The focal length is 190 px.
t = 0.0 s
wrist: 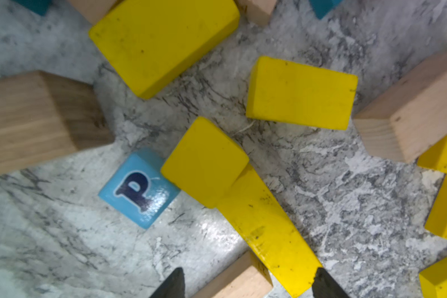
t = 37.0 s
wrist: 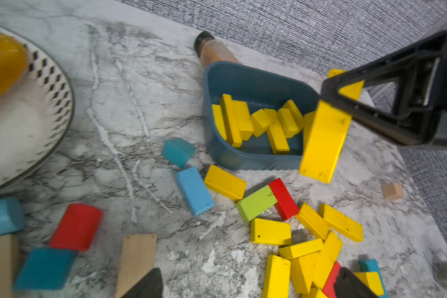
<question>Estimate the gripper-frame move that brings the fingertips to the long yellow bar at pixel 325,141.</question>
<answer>7.6 centimeters to the right, then 2.9 centimeters up, then 11.0 centimeters forward</answer>
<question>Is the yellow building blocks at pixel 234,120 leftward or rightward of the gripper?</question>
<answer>Left</answer>
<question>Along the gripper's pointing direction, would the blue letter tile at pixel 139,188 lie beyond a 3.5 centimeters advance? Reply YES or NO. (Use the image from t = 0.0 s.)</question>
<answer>NO</answer>
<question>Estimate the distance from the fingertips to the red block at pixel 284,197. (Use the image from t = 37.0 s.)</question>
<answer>Around 20.8 centimeters</answer>
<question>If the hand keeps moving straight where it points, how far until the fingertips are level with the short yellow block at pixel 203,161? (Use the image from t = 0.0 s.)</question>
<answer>Around 1.3 centimeters</answer>
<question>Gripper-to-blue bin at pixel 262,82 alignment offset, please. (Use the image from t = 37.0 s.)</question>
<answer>3.1 centimeters to the right, then 6.6 centimeters up</answer>
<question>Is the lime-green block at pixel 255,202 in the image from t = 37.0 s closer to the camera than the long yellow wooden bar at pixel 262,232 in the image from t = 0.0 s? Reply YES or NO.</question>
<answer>NO</answer>
